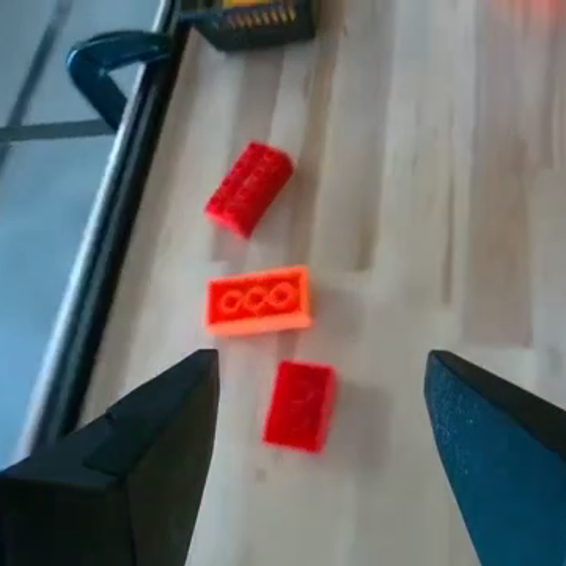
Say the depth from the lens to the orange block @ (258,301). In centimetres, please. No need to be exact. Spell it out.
thirty-two centimetres
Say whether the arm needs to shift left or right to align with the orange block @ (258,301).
left
